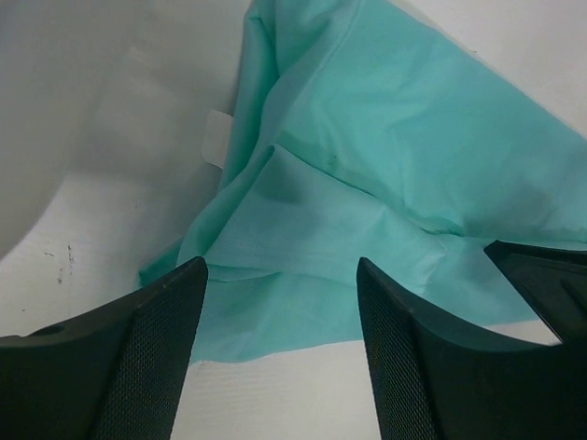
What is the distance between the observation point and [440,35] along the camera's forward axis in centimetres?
20.1

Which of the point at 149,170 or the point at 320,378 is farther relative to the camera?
the point at 320,378

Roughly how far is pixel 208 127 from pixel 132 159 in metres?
0.036

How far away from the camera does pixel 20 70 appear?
0.417 ft

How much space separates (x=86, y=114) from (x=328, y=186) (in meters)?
0.110

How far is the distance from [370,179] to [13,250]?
0.182 meters

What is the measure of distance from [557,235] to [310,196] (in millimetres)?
365

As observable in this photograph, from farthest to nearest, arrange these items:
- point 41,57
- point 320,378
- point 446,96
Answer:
point 320,378 → point 446,96 → point 41,57

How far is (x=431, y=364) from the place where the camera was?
0.222 feet

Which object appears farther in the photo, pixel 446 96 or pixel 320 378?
pixel 320 378

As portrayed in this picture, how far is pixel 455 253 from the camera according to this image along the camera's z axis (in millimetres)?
313

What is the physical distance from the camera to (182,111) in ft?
0.523

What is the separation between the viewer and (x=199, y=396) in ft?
0.775

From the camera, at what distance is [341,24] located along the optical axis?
0.132 m

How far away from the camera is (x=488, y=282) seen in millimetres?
371

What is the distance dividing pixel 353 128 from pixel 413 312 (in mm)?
136

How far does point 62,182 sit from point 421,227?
0.223 meters

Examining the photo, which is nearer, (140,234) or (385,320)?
(385,320)

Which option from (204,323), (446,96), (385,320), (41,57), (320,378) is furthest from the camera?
(320,378)

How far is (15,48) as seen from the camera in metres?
0.124

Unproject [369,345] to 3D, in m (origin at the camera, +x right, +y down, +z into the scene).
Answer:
(0.026, 0.042, 0.123)

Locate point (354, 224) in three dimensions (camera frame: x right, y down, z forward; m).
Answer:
(0.034, 0.002, 0.208)

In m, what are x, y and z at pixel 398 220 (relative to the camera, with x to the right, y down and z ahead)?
(0.065, 0.000, 0.227)
